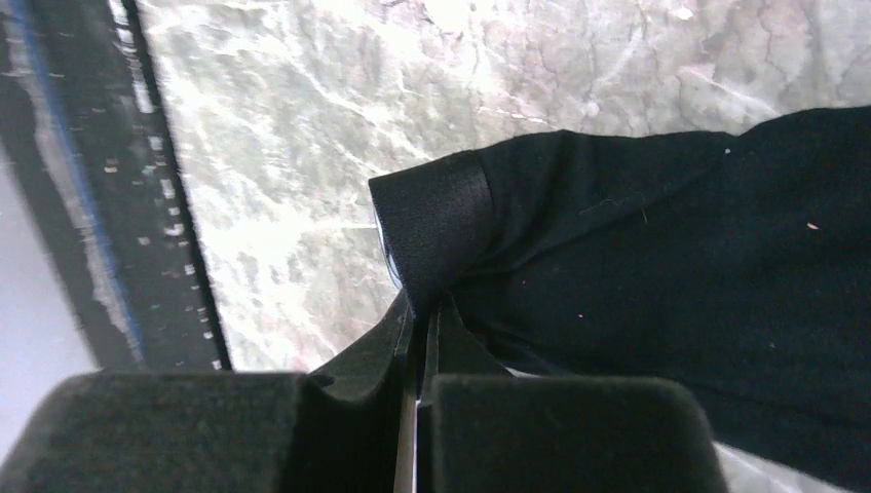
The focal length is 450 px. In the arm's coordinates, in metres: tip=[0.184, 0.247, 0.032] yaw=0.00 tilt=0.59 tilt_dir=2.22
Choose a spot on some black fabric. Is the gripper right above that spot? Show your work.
Black fabric: at (673, 264)
Where the gripper would land: (452, 270)
Error right in the image ≈ 0.073 m
Error up in the image ≈ 0.018 m
Image right, in the arm's axes = (cos(yaw), sin(yaw)) = (cos(0.00), sin(0.00)) = (1.000, 0.000)
Image up, in the arm's axes = (-sin(yaw), cos(yaw)) = (0.000, 1.000)
Move = error right · image right + error up · image up = 0.073 · (1.000, 0.000) + 0.018 · (0.000, 1.000) = (0.073, 0.018) m
New position = tip + move = (0.184, 0.247) + (0.073, 0.018) = (0.257, 0.265) m
Distance to move = √(0.073² + 0.018²) = 0.075 m
Lined up (within 0.02 m)? 0.075 ≥ 0.02, so no
